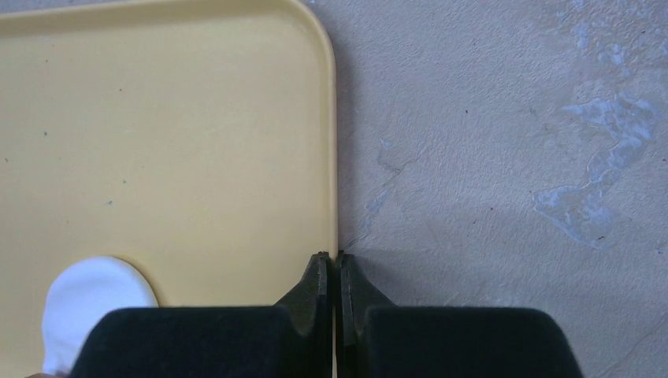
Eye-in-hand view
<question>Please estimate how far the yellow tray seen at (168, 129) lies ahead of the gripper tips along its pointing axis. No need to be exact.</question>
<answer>0.05 m</answer>
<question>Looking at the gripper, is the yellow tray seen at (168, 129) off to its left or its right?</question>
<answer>left</answer>
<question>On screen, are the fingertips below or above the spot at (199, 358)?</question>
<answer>above</answer>
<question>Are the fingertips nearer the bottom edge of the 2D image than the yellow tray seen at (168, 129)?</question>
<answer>yes</answer>
